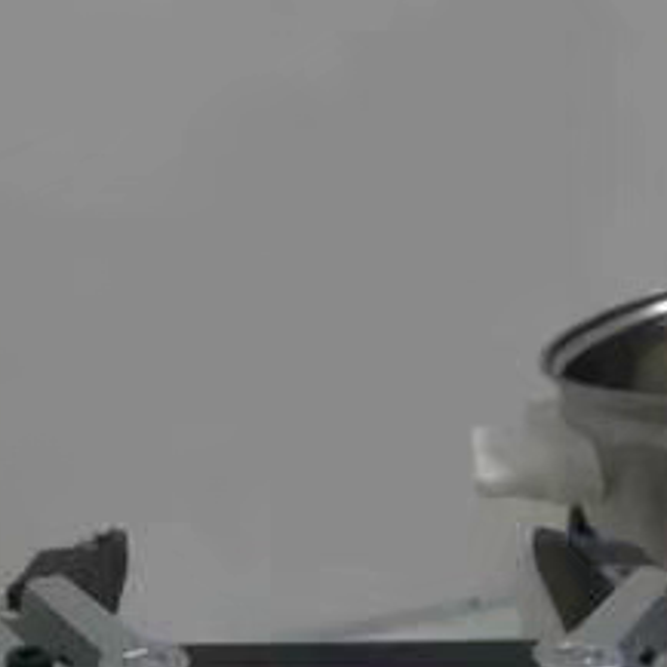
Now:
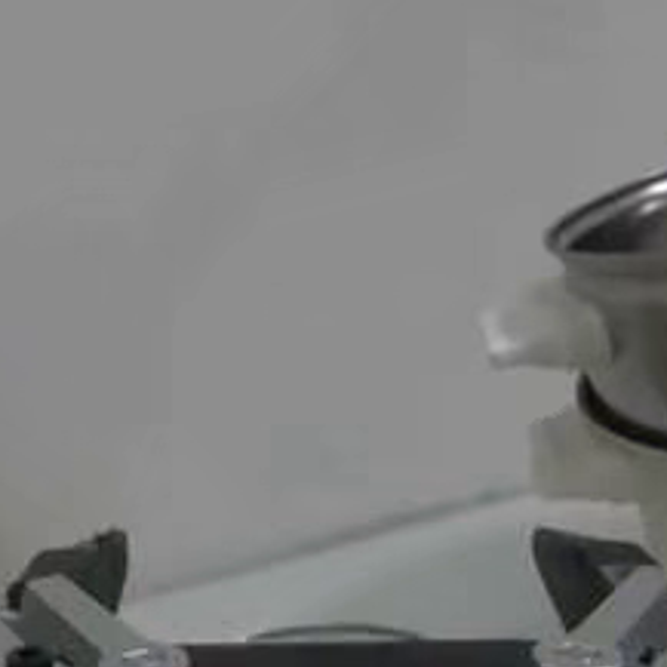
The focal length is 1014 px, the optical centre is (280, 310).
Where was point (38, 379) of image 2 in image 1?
[16, 449]
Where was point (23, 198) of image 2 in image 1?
[14, 263]
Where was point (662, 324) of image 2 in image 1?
[660, 468]
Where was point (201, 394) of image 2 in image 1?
[182, 477]
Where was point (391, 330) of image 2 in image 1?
[383, 424]
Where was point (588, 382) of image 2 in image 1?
[580, 512]
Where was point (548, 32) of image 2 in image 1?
[560, 132]
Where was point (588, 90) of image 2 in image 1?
[597, 193]
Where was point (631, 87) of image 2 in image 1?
[642, 193]
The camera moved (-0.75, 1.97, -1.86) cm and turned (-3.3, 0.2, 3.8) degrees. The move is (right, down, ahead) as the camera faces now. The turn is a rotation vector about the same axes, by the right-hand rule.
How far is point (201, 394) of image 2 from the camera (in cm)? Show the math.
Match in image 1: (182, 477)
Lens distortion: small
Corrected for the turn = (182, 477) rotated by (3.3, -0.2, -3.8) degrees = (188, 424)
Shift in y = 424 - 394 = 30 px
Pixels from centre = 424 - 310 = 114 px
Depth = (focal length × move down - pixels from centre × move ahead) / shift = (1014 × 1.97 - 114 × (-1.86)) / 30 = (1997.58 - (-212.04)) / 30 = 2209.62 / 30 = 73.7 cm
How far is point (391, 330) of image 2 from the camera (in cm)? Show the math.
Match in image 1: (383, 424)
Lens distortion: small
Corrected for the turn = (383, 424) rotated by (3.3, -0.2, -3.8) degrees = (384, 358)
Shift in y = 358 - 330 = 28 px
Pixels from centre = 358 - 310 = 48 px
Depth = (focal length × move down - pixels from centre × move ahead) / shift = (1014 × 1.97 - 48 × (-1.86)) / 28 = (1997.58 - (-89.28)) / 28 = 2086.86 / 28 = 74.5 cm
